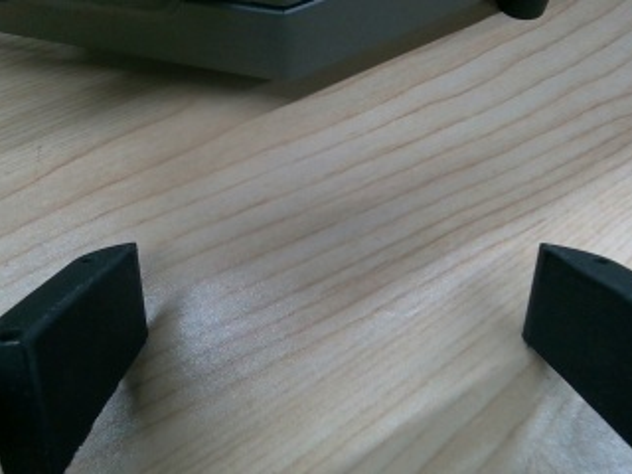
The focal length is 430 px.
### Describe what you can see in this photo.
Two black gripper fingers reach in from the left and right edges, over a pale surface with wavy grain lines. At the top, part of a dark grey object with a straight edge and a corner is in view, and a small piece of something black shows near the top right. The middle of the surface is empty.

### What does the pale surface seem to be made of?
Wood, or a wood-look finish

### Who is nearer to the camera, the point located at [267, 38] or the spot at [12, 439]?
That would be the spot at [12, 439].

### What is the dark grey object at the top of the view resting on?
The dark grey object appears to be resting on the light wood-grain surface.

